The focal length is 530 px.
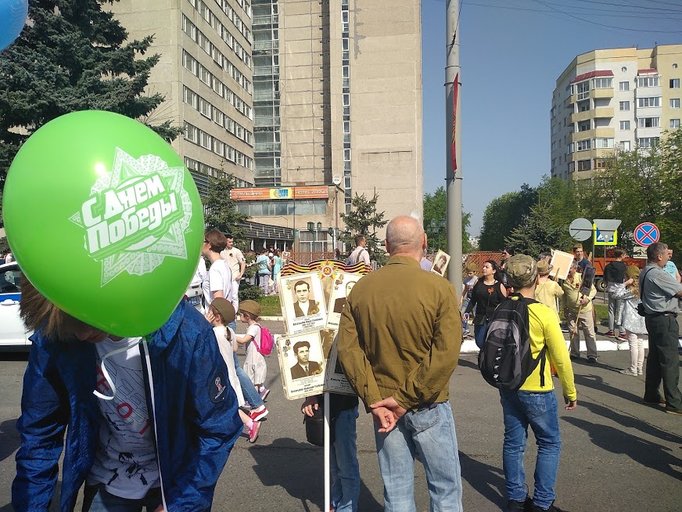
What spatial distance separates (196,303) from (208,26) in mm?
53534

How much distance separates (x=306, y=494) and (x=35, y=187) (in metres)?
3.46

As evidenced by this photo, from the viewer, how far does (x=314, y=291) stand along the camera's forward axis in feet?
12.0

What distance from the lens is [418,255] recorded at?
302cm

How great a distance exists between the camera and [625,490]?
4.32 metres

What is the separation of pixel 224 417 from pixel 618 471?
424 centimetres

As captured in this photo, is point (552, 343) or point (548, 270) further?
point (548, 270)

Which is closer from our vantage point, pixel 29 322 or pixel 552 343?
pixel 29 322

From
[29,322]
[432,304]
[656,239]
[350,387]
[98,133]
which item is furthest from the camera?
[656,239]

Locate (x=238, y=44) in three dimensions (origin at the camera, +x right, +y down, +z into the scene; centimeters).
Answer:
(-1248, -2566, 6431)

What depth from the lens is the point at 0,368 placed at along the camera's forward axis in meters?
8.59

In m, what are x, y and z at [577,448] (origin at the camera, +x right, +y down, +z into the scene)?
(2.34, 1.91, 5.25)

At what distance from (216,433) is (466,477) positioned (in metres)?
3.35

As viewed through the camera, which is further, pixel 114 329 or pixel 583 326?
pixel 583 326

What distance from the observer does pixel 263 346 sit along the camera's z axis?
5984 mm

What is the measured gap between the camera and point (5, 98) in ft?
45.6

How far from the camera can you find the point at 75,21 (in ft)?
52.3

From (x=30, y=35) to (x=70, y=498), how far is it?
55.4 ft

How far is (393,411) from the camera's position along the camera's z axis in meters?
2.81

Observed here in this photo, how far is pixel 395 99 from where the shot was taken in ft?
242

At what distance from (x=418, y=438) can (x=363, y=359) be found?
1.66 ft

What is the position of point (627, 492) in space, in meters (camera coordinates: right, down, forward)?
(2.31, 1.91, 4.28)

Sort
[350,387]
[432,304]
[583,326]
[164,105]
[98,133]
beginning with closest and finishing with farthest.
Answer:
1. [98,133]
2. [432,304]
3. [350,387]
4. [583,326]
5. [164,105]
